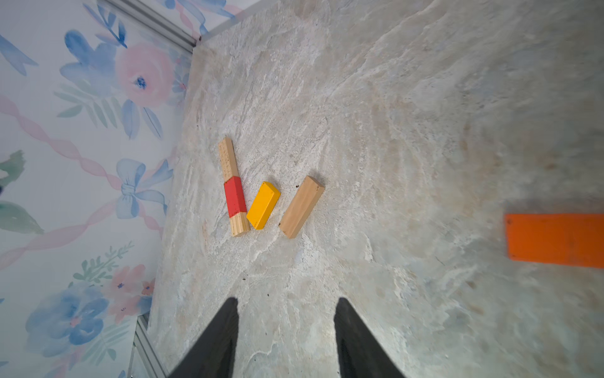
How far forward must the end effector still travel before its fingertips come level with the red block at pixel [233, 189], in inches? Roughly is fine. 10 inches ahead.
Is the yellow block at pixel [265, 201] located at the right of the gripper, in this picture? No
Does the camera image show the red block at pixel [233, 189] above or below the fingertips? The red block at pixel [233, 189] appears above the fingertips in the camera image.
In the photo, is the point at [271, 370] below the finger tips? Yes.
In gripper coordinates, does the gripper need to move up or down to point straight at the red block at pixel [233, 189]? It's down in the gripper's frame.
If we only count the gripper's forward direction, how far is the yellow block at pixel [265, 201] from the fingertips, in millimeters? 202 millimeters ahead.
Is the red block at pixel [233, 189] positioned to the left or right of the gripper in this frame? Left for the red block at pixel [233, 189].
